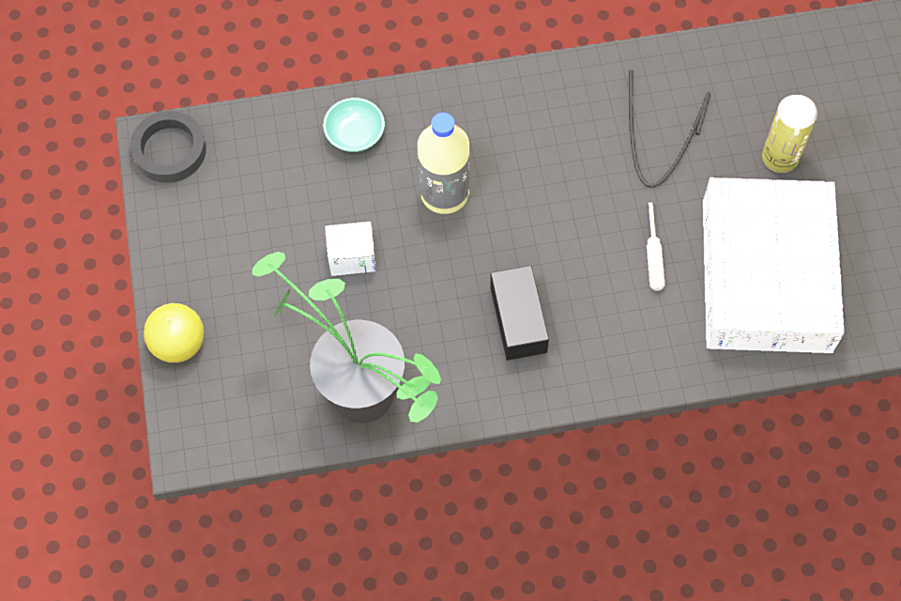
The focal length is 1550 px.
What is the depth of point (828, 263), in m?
2.079
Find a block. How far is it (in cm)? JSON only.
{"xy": [519, 313], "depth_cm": 207.8}
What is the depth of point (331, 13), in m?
3.174
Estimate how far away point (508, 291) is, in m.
2.091
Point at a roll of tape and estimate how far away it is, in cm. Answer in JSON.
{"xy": [158, 125], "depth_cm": 224.1}
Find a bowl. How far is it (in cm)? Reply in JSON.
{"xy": [354, 125], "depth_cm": 225.0}
